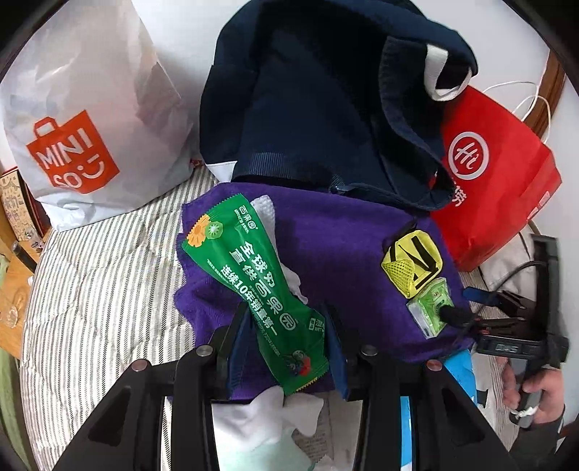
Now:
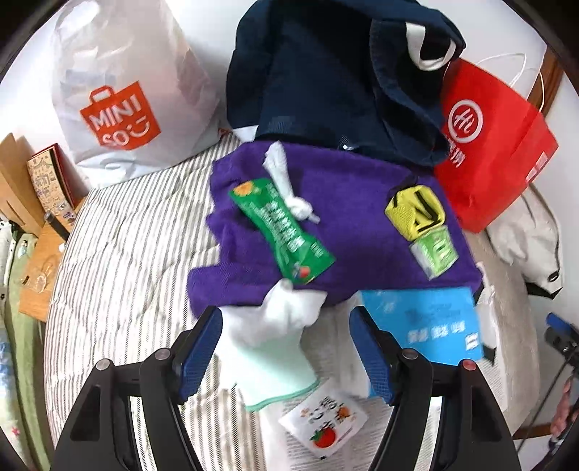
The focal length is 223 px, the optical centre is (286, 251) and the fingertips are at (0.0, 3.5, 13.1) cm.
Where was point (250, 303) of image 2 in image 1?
[235, 399]
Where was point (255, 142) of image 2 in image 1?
[233, 183]
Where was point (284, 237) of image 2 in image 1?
[270, 312]
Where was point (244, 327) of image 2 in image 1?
[233, 436]
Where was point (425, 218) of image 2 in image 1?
[422, 269]
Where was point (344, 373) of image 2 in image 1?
[339, 455]
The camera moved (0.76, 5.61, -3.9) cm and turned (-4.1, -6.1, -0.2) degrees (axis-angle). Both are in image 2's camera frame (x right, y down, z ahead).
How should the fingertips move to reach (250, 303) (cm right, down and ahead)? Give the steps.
Match in image 1: (235, 399)
Lens distortion: too large to triangulate
Depth ≈ 18.2 cm
Right of the camera ≈ -3.0 cm
Down from the camera ≈ 4.4 cm
Offset = (right, down, depth) − fingertips = (-3.0, 4.4, 18.2) − (0.0, 3.5, 13.1) = (-3.0, 0.9, 5.1) cm
Between the fingers? no
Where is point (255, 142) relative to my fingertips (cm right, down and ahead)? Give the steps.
Match in image 1: (233, 183)
Lens distortion: too large to triangulate
Depth ≈ 27.3 cm
Right of the camera ≈ -4.2 cm
Down from the camera ≈ -14.7 cm
Offset = (right, down, depth) − fingertips = (-4.2, -14.7, 27.3) − (0.0, 3.5, 13.1) = (-4.2, -18.2, 14.2) cm
Between the fingers? no
